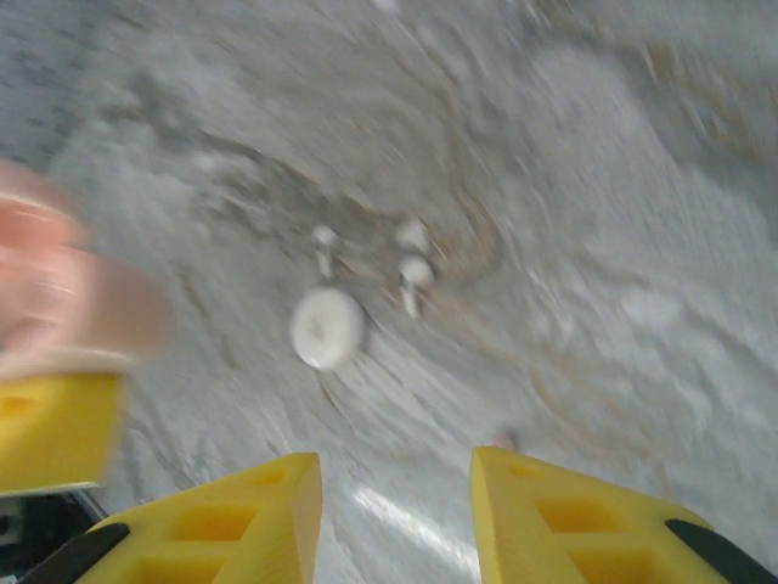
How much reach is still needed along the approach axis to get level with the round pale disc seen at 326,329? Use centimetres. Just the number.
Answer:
17.7
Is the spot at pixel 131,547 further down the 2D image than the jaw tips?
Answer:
yes
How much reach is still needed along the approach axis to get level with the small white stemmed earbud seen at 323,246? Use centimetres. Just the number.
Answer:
22.6
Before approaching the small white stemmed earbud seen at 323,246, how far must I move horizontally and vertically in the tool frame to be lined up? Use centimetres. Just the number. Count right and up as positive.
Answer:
[-4.4, -3.4]
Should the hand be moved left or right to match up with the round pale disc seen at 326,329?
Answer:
left
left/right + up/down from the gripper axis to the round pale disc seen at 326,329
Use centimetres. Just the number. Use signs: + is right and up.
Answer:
[-3.9, -6.8]
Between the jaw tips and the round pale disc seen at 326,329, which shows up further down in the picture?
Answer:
the jaw tips
